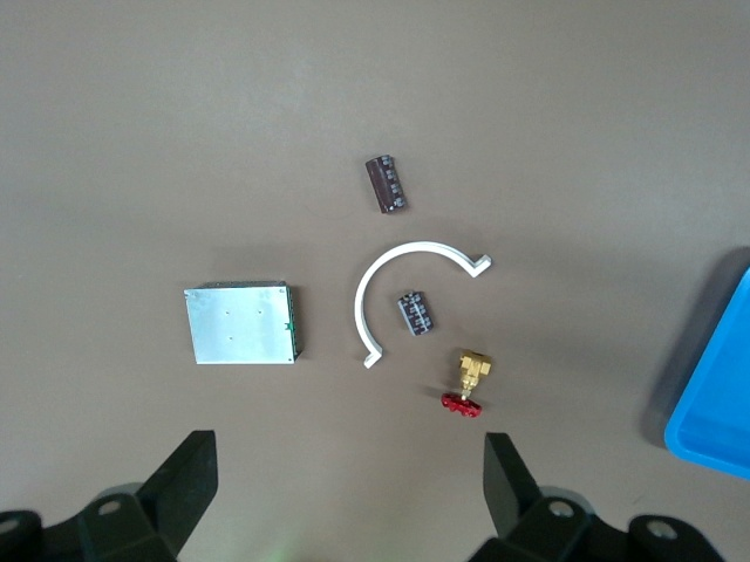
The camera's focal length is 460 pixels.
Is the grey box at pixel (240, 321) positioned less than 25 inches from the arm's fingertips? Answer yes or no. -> Yes.
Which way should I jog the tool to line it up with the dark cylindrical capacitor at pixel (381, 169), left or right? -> Right.
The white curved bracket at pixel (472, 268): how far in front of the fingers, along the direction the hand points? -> 14.3 inches.
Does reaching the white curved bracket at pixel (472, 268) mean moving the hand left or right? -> Right.
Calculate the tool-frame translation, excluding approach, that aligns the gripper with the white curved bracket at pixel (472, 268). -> Right 4.6 inches, up 2.0 inches.
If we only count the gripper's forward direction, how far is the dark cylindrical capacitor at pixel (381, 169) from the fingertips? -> 14.0 inches.
